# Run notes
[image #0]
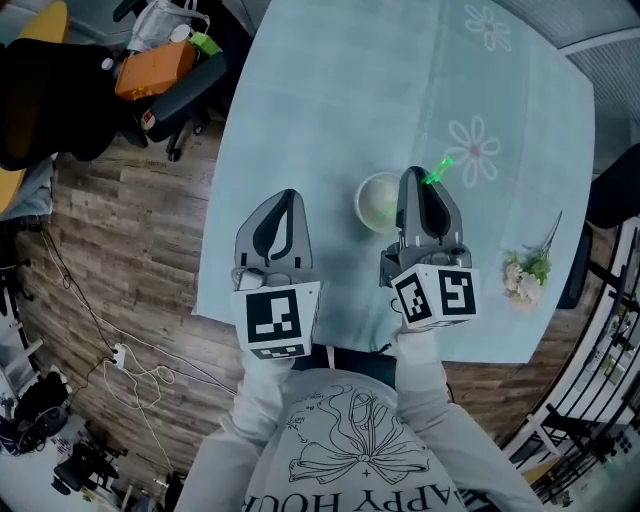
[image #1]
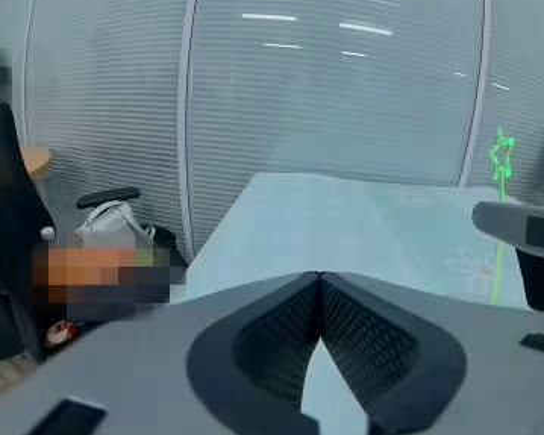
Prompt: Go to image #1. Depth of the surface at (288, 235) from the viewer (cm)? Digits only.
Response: 46.9

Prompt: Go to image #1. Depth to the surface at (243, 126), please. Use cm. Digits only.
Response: 77.3

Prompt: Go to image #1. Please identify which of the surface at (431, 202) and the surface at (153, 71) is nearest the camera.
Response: surface at (431, 202)

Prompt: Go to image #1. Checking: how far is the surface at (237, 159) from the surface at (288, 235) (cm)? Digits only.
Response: 46.9

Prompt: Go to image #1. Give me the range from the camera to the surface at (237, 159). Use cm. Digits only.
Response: 83.4

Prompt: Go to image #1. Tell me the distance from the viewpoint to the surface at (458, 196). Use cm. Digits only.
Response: 63.4

